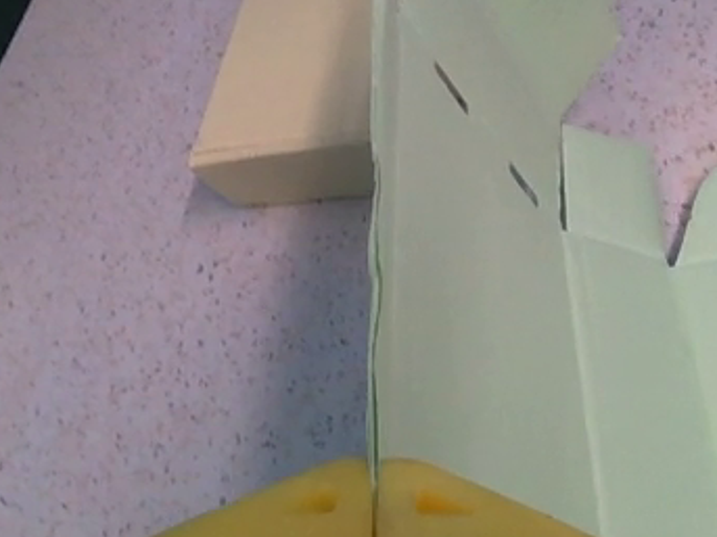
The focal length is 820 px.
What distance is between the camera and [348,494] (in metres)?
0.083

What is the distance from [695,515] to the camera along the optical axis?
0.221 metres

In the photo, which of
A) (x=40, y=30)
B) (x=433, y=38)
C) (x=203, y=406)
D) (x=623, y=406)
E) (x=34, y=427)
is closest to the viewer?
(x=433, y=38)

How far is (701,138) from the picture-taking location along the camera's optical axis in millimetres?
286

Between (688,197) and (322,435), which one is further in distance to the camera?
(322,435)

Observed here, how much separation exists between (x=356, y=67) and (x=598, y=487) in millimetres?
193

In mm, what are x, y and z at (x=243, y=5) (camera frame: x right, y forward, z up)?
(-55, 384, 127)

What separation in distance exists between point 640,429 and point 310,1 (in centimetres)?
23.5

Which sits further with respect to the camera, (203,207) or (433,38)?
(203,207)

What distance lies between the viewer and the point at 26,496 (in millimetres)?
377

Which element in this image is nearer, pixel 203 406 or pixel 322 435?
pixel 322 435

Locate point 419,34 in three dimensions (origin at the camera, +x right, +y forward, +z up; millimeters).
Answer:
(14, 183, 54)

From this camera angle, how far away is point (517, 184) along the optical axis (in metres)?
0.222

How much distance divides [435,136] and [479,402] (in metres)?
0.057

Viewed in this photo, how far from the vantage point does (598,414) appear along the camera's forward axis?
22.1 centimetres

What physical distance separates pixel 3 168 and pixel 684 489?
17.29 inches

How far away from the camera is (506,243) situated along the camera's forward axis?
202mm

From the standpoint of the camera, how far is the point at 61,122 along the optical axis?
1.634 feet

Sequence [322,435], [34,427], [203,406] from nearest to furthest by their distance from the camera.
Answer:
1. [322,435]
2. [203,406]
3. [34,427]

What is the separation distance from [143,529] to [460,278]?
0.736ft

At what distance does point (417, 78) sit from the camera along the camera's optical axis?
0.175m

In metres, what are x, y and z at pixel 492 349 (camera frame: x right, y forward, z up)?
(0.028, 0.174, -0.017)

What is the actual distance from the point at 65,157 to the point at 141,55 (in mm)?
76
